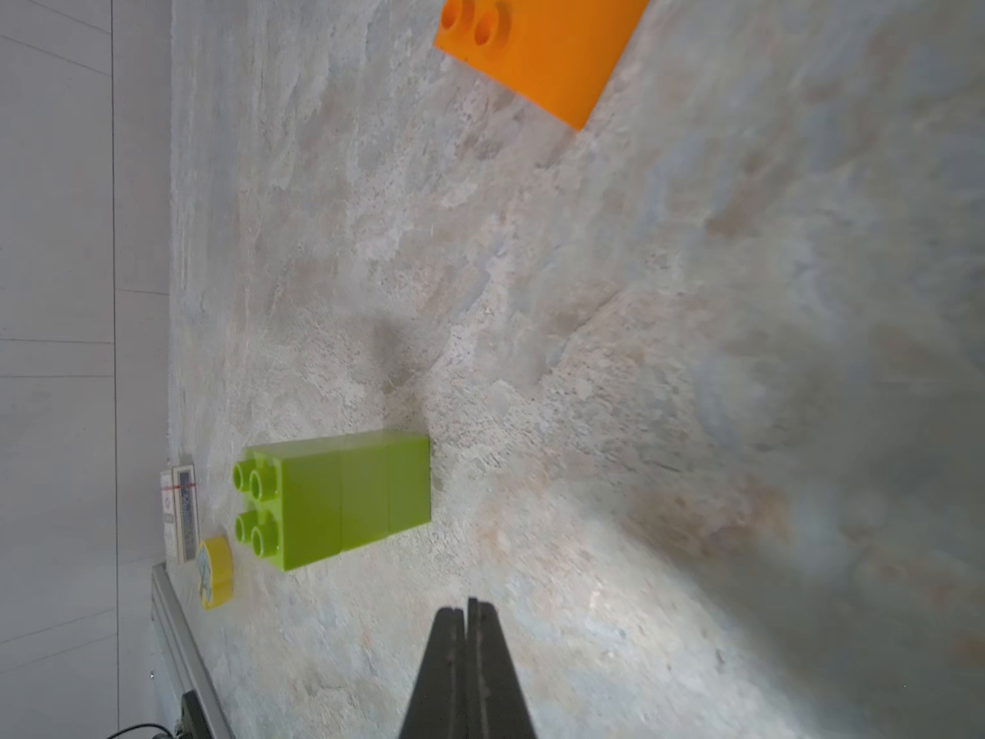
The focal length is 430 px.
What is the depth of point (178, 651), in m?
0.505
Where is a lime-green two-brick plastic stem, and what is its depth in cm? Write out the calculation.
Position in the image: (334, 493)
Edge pixels: (245, 511), (429, 488)
Size in the image = √((429 − 245)² + (511 − 488)²) = 185 px
Physical size ≈ 6.3 cm
Depth = focal length × physical size ÷ size in the image = 430 × 6.3 ÷ 185 = 14.6 cm
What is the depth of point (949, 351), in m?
0.070
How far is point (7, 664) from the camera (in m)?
0.521
